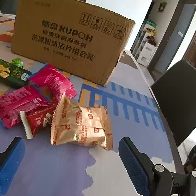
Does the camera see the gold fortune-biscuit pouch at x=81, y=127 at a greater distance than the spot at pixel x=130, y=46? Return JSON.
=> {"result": false}
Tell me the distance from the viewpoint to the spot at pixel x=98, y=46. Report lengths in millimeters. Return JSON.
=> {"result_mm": 251}
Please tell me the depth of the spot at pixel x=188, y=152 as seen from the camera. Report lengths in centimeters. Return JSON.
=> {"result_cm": 152.8}
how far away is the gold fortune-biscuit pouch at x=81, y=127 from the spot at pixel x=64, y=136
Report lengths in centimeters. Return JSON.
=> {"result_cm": 2.1}
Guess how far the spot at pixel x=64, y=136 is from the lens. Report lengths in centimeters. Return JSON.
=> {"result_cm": 14.7}
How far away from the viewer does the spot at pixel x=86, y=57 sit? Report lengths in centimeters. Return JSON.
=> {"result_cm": 26.6}
